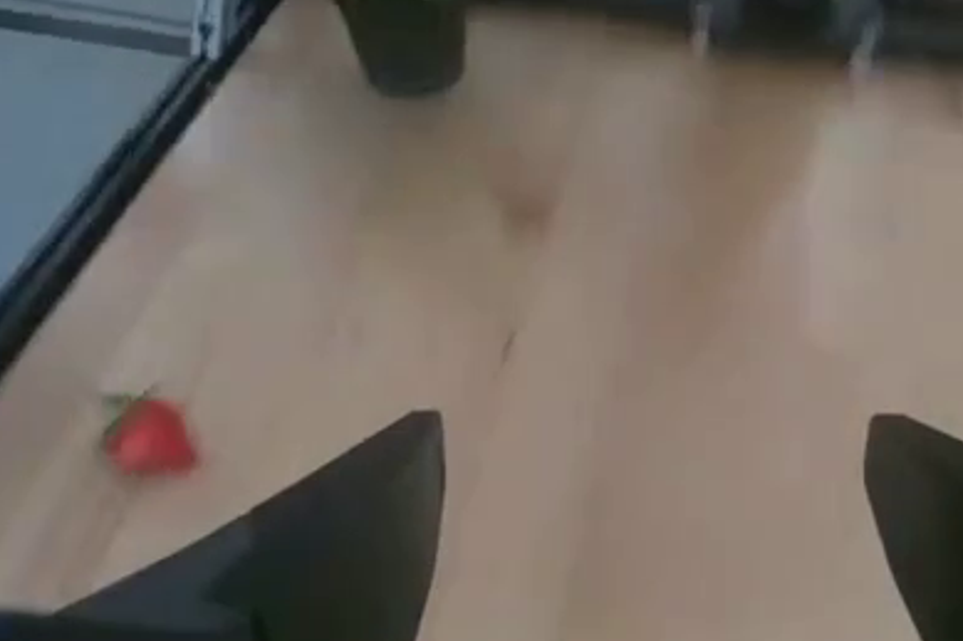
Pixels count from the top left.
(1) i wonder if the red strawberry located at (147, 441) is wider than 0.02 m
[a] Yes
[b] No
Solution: [a] Yes
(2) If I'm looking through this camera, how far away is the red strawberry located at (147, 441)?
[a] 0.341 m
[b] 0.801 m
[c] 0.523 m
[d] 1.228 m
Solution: [a] 0.341 m
